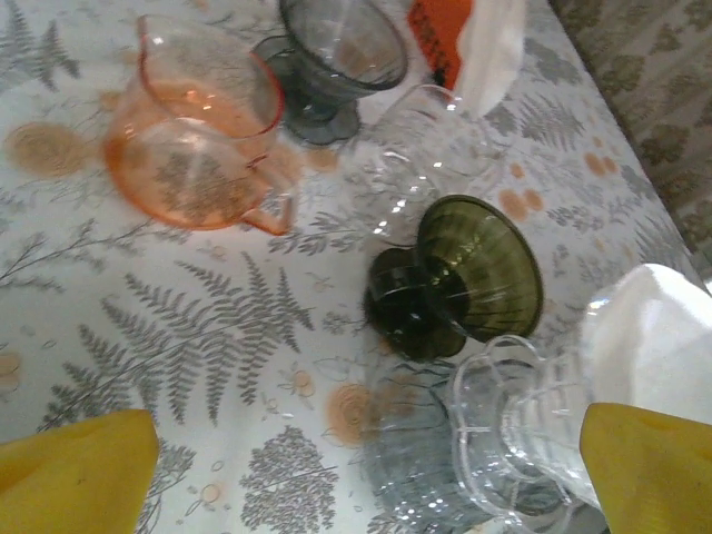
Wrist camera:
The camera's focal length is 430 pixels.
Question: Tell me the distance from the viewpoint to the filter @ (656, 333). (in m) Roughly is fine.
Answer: 0.15

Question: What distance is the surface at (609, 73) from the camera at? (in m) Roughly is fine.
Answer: 0.75

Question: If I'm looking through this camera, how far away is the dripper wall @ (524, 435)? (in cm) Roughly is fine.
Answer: 19

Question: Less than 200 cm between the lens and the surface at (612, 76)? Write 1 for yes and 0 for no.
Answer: 1

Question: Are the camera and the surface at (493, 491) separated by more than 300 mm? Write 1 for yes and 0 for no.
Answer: 0

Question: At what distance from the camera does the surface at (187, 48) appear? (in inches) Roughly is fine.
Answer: 10

